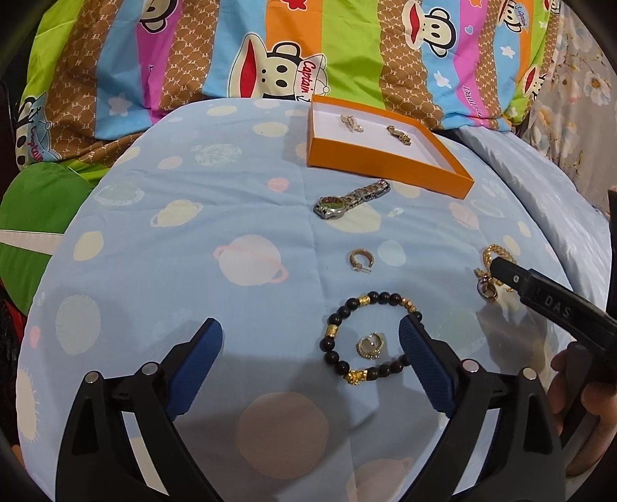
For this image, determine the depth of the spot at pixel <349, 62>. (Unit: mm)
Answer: Approximately 401mm.
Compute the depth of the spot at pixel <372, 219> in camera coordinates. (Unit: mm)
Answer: The spot at pixel <372, 219> sits about 199mm away.
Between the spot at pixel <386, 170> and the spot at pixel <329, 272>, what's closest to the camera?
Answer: It looks like the spot at pixel <329, 272> is nearer.
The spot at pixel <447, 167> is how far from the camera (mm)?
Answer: 287mm from the camera.
